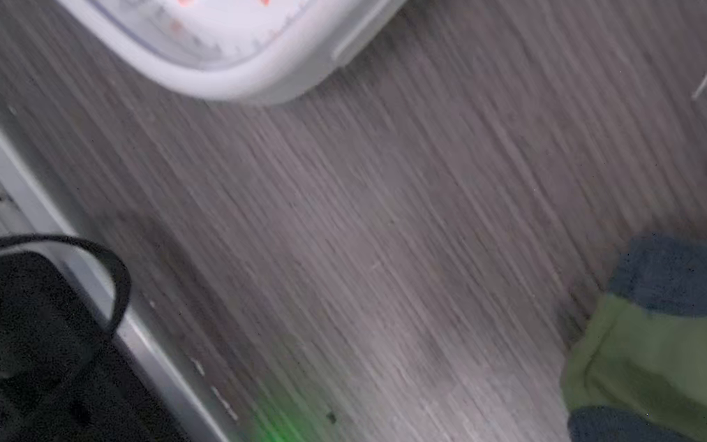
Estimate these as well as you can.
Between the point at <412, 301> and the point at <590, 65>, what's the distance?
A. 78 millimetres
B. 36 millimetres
A
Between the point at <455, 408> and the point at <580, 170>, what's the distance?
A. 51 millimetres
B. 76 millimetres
B
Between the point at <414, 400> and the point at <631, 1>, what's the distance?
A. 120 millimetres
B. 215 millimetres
A
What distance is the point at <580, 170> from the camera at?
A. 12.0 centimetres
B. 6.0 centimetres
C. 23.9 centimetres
A
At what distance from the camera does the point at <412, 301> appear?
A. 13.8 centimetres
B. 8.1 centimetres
A
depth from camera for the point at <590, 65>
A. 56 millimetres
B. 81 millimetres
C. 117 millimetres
C
